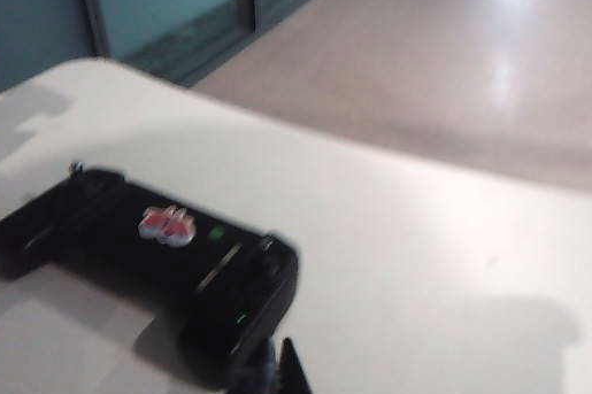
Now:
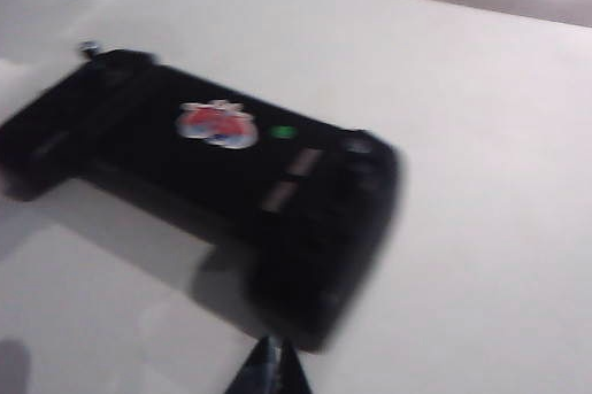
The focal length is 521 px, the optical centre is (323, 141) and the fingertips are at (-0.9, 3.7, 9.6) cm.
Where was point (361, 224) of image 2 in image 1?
[263, 300]
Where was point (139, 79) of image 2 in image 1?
[110, 191]
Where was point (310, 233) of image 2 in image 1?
[227, 304]
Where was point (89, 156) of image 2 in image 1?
[65, 246]
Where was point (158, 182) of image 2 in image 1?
[119, 265]
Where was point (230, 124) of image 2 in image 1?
[177, 226]
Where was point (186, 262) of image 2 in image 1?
[134, 327]
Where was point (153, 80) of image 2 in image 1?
[120, 192]
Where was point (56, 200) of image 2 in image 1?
[34, 280]
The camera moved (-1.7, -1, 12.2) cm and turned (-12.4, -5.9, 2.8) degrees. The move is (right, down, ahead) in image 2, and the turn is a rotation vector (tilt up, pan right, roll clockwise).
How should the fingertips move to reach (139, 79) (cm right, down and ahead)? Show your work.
Match in image 1: (110, 191)
Lens distortion: small
With the camera's turn undone = (110, 191) rotated by (12.4, 5.9, -2.8) degrees = (170, 87)
Shift in x = 170 - 139 = 31 px
Pixels from centre = 170 - 323 = -153 px
Depth = (focal length * move right - pixels from centre * move ahead) / shift = (521 * (-1.7) - (-153) * 12.2) / 31 = (-885.7 - (-1866.6)) / 31 = 980.9 / 31 = 31.6 cm
Right of the camera = (x - centre x) * depth / focal length = (139 - 323) * 31.6 / 521 = -11.2 cm
Down from the camera = (y - centre y) * depth / focal length = (79 - 141) * 31.6 / 521 = -3.8 cm
From the fingertips = (right, down, depth) - fingertips = (-11.2, -3.8, 31.6) - (-0.9, 3.7, 9.6) = (-10.3, -7.5, 22.0) cm
Between the fingers? no
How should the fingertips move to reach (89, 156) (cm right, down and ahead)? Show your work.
Match in image 1: (65, 246)
Lens distortion: small
With the camera's turn undone = (65, 246) rotated by (12.4, 5.9, -2.8) degrees = (136, 140)
Shift in x = 136 - 89 = 47 px
Pixels from centre = 136 - 323 = -187 px
Depth = (focal length * move right - pixels from centre * move ahead) / shift = (521 * (-1.7) - (-187) * 12.2) / 47 = (-885.7 - (-2281.4)) / 47 = 1395.7 / 47 = 29.7 cm
Right of the camera = (x - centre x) * depth / focal length = (89 - 323) * 29.7 / 521 = -13.3 cm
Down from the camera = (y - centre y) * depth / focal length = (156 - 141) * 29.7 / 521 = 0.9 cm
From the fingertips = (right, down, depth) - fingertips = (-13.3, 0.9, 29.7) - (-0.9, 3.7, 9.6) = (-12.4, -2.8, 20.1) cm
Between the fingers? no
